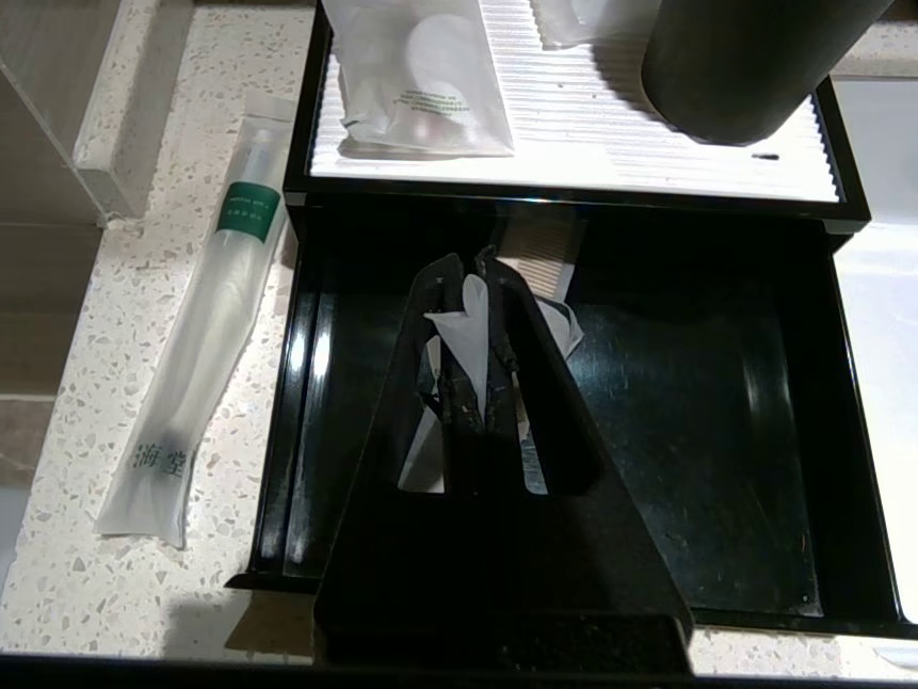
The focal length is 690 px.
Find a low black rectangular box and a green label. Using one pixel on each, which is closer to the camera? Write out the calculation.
Low black rectangular box: pixel (686, 433), depth ≈ 26.9 cm
Green label: pixel (250, 210), depth ≈ 31.5 cm
Comparison: 26.9 < 31.5
Closer to the camera: low black rectangular box
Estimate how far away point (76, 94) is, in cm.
29.4
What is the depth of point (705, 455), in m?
0.265
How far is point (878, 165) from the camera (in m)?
0.450
